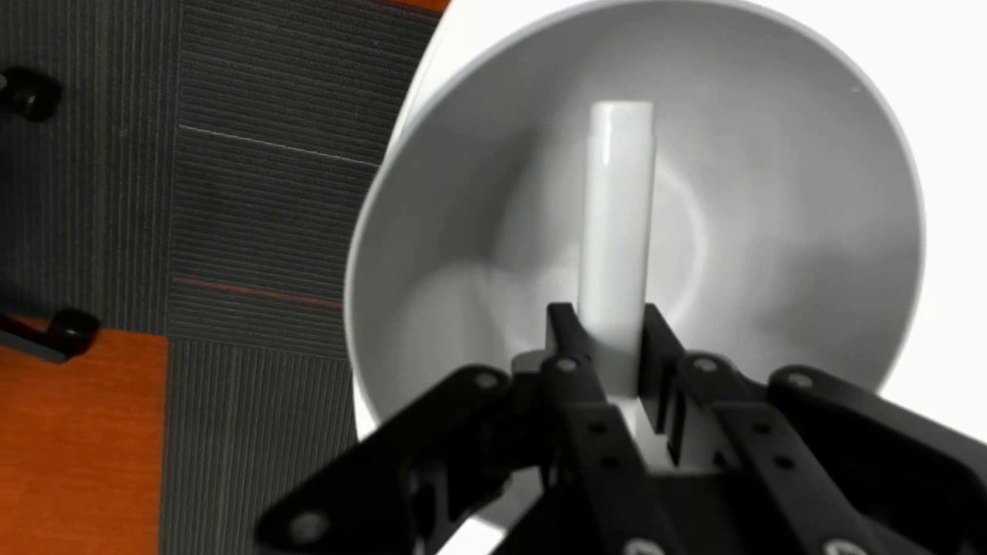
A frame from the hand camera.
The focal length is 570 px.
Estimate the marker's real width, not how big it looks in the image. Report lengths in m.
0.02m
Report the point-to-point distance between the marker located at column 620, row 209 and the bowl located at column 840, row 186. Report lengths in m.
0.09m
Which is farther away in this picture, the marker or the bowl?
the bowl
